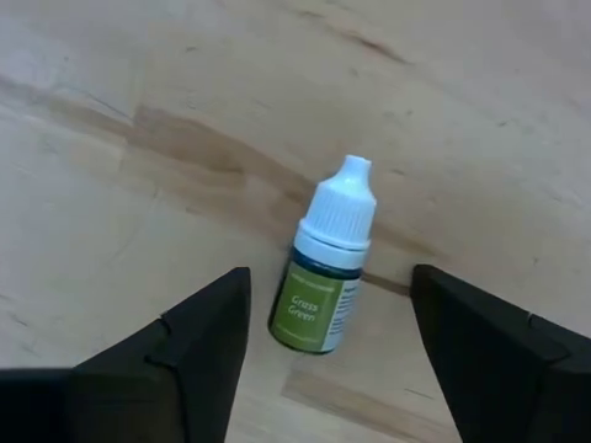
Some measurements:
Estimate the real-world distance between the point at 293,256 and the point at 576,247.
72 mm.

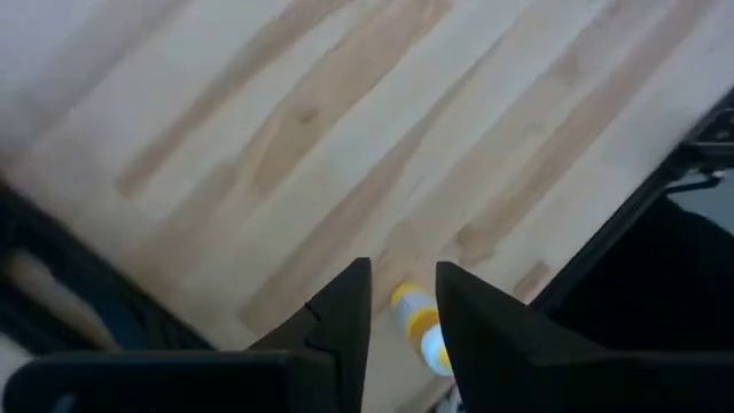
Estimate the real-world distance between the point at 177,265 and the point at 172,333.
50 mm.

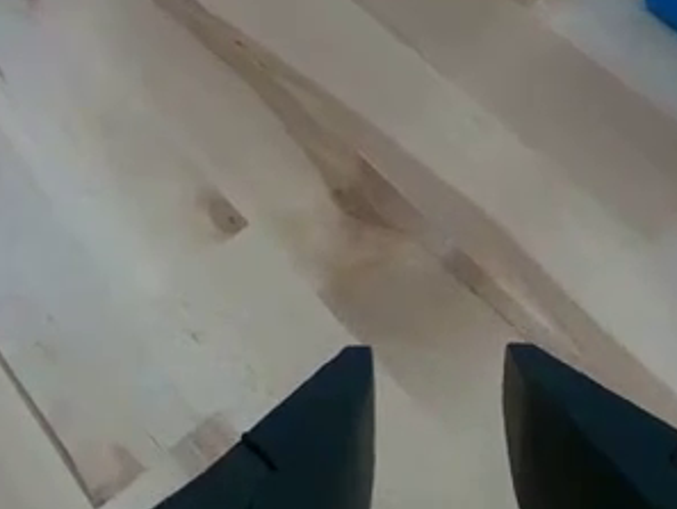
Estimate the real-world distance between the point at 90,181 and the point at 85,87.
42 mm.

